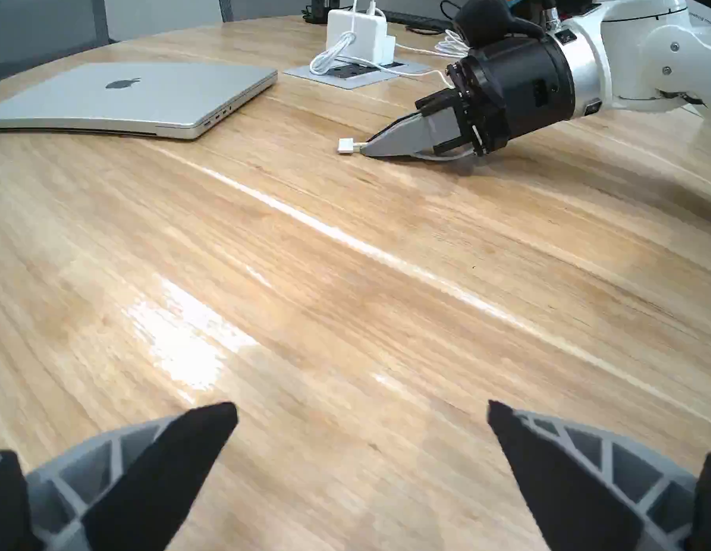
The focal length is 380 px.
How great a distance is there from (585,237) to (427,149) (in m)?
0.16

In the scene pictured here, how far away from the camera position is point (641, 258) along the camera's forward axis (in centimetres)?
25.7

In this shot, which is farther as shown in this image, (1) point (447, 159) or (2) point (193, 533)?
(1) point (447, 159)

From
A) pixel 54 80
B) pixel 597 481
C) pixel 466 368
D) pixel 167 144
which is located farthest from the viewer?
pixel 54 80

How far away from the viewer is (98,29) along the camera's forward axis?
1109 millimetres

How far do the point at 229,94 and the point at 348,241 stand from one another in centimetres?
26.2

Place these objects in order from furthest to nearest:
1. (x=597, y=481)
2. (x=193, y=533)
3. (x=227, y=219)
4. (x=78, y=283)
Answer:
(x=227, y=219)
(x=78, y=283)
(x=193, y=533)
(x=597, y=481)

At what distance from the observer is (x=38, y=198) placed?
0.26 meters

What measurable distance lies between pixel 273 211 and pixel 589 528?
0.24 metres

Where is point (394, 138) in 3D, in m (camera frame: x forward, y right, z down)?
(0.319, 0.032, -0.114)

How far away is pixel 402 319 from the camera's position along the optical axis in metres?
0.19

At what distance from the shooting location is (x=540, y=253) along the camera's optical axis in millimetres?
248

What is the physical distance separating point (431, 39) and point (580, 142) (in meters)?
0.67

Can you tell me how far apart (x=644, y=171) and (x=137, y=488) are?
0.53 m

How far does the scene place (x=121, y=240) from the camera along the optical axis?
0.22 metres

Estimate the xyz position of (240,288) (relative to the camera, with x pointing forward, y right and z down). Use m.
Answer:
(0.200, -0.060, 0.006)

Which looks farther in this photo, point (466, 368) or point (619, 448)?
point (466, 368)

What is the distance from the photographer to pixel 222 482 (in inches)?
4.92

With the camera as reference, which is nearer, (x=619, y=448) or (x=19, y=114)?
(x=619, y=448)

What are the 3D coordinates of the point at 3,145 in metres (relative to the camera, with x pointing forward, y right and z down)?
(0.330, -0.355, -0.136)

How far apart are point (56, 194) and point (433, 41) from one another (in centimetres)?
94.2

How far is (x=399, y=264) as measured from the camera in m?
0.23

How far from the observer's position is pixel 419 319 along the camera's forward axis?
19.3 cm
